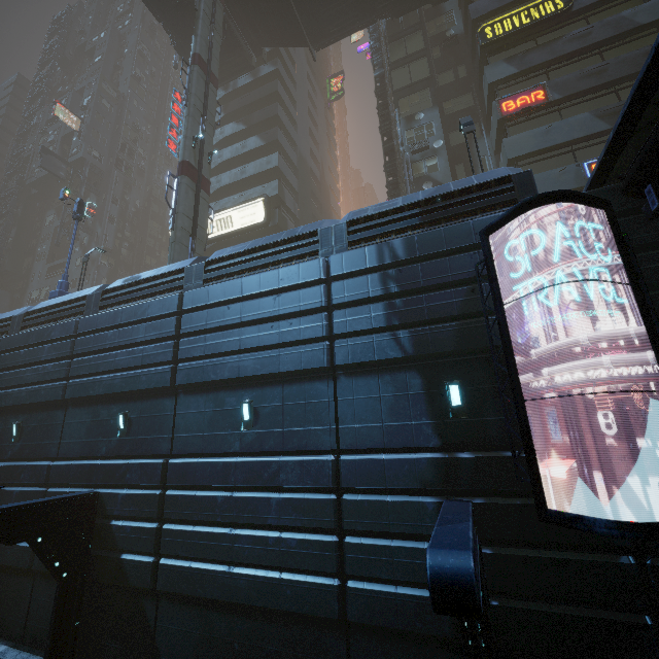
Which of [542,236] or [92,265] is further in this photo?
[92,265]

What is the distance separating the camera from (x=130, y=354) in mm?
12781

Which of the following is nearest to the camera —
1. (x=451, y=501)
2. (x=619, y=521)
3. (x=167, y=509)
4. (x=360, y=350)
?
(x=619, y=521)

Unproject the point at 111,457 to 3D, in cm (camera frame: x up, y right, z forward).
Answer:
(-479, -814, 1232)

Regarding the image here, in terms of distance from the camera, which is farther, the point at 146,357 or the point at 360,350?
the point at 146,357

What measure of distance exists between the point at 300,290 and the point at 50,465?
40.2 ft

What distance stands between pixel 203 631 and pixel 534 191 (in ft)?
49.6

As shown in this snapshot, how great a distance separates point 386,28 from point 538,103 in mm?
16659

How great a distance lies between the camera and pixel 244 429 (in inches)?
402

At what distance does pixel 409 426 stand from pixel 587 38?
25.7 m

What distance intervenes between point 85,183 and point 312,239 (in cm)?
4665

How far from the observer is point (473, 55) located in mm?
24859

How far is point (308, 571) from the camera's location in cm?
830

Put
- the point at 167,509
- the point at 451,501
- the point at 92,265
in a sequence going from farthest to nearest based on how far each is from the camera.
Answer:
1. the point at 92,265
2. the point at 167,509
3. the point at 451,501

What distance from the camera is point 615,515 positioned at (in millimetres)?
6383

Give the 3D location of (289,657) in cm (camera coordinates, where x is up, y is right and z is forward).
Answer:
(-805, -97, 809)

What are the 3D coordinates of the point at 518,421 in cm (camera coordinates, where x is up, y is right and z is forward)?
(-198, 405, 707)

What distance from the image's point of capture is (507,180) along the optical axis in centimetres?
951

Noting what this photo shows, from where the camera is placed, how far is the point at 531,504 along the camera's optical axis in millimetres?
6910

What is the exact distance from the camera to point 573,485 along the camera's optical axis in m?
6.74

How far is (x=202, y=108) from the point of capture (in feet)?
70.8

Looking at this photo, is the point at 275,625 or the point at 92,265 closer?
the point at 275,625

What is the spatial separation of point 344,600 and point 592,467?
6380 mm
